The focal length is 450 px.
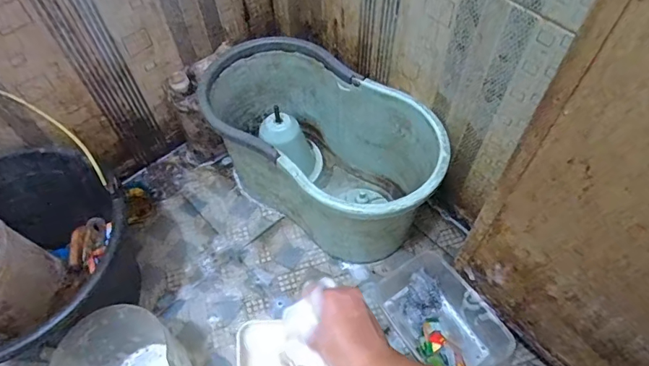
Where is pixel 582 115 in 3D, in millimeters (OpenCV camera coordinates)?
(191, -50, 329)

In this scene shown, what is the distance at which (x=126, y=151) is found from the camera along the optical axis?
0.76m

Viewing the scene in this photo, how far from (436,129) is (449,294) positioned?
236mm

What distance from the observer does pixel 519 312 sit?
565 millimetres

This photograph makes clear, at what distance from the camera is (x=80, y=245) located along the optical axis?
63.3cm

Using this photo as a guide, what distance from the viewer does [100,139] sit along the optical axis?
70.8 cm

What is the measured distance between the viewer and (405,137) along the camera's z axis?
672mm

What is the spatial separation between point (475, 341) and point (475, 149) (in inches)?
10.46

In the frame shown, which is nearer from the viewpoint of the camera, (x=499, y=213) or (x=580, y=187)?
(x=580, y=187)

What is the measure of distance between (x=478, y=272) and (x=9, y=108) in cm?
64.3

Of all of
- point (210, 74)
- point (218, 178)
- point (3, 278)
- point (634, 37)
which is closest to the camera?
point (634, 37)

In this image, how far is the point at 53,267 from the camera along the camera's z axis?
1.904ft

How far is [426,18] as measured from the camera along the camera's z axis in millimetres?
528

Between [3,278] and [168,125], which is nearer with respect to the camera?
[3,278]

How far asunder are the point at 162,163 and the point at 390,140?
42.0 centimetres

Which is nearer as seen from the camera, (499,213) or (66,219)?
(499,213)

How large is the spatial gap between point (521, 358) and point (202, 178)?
580 mm

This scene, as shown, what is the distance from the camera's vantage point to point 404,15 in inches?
21.75

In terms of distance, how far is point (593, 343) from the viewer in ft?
1.60

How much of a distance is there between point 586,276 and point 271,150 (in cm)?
38.0

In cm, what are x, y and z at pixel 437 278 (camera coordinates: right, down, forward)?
(16.5, 14.0, 65.0)

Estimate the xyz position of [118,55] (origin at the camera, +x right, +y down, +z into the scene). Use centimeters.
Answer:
(-29.4, -18.3, 63.8)

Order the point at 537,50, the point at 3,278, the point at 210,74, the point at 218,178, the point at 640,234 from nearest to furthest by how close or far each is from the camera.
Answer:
1. the point at 640,234
2. the point at 537,50
3. the point at 3,278
4. the point at 210,74
5. the point at 218,178
